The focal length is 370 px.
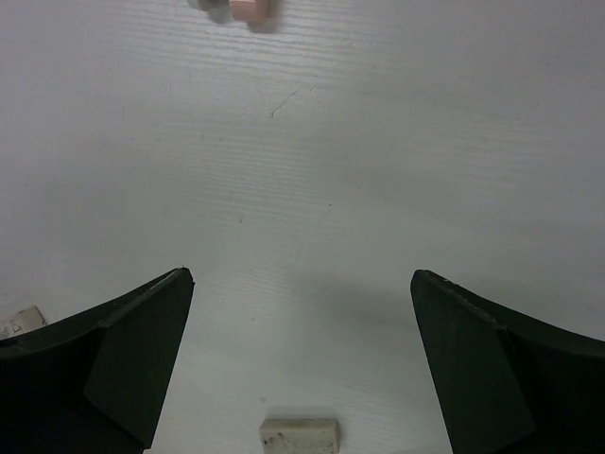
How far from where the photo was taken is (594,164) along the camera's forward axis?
0.613 ft

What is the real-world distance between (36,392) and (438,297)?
10.6 centimetres

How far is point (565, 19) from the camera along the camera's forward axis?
0.178 metres

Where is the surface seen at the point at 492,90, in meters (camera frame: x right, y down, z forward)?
(0.100, -0.070, 0.190)

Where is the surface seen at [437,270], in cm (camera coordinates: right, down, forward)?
(8.0, 2.6, 21.5)

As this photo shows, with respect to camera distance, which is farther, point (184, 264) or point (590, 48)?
point (184, 264)

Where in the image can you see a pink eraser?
(251, 8)

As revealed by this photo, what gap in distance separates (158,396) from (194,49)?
19.0cm

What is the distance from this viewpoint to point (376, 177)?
0.212m

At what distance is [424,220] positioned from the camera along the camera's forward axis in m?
0.211

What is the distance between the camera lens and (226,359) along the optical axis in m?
0.258

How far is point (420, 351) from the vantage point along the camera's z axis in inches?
8.89

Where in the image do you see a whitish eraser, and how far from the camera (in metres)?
[299,436], 0.247 metres

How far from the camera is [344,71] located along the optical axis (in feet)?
0.670

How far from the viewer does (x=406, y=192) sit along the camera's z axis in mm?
210

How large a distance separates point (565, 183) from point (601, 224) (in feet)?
0.093

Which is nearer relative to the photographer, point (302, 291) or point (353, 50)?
point (353, 50)

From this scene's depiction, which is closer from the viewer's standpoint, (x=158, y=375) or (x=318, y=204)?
(x=158, y=375)

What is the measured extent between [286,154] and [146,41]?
112mm
